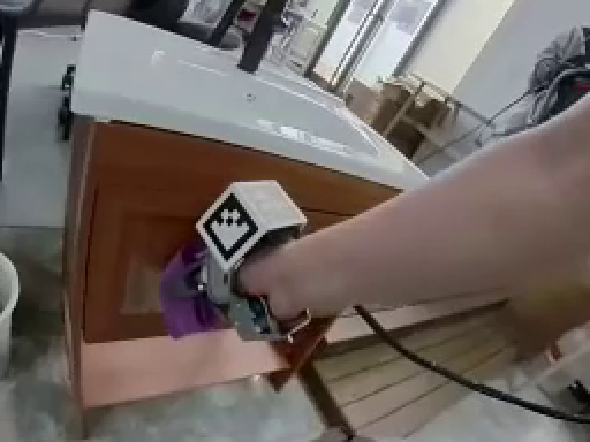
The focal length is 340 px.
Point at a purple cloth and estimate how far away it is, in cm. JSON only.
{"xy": [187, 307], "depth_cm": 39.9}
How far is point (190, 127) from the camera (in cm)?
41.5
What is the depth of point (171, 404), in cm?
102.2
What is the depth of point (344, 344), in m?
1.415
